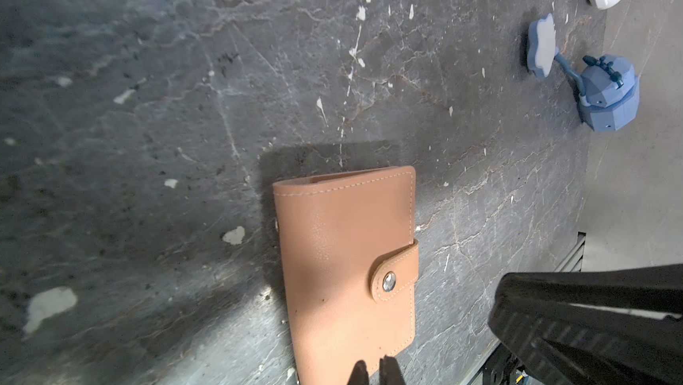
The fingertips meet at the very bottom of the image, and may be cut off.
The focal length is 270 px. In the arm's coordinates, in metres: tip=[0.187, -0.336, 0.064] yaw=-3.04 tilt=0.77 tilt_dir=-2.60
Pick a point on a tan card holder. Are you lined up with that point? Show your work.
Tan card holder: at (346, 215)
Going straight down, the gripper lands at: (320, 336)
Offset right in the image ≈ 0.011 m
Offset up in the image ≈ 0.051 m
Image right, in the arm's axes = (cos(yaw), sin(yaw)) = (cos(-3.04), sin(-3.04)) = (-0.995, -0.101)
Image up, in the arm's axes = (-sin(yaw), cos(yaw)) = (0.101, -0.995)
Move = offset right · image right + offset up · image up = 0.011 · (-0.995, -0.101) + 0.051 · (0.101, -0.995) = (-0.006, -0.052) m
Goal = tip + move = (0.187, -0.336) + (-0.006, -0.052) = (0.181, -0.388) m
Length of the move = √((-0.006)² + (-0.052)²) = 0.052 m
Lined up (within 0.02 m)? 0.052 ≥ 0.02, so no
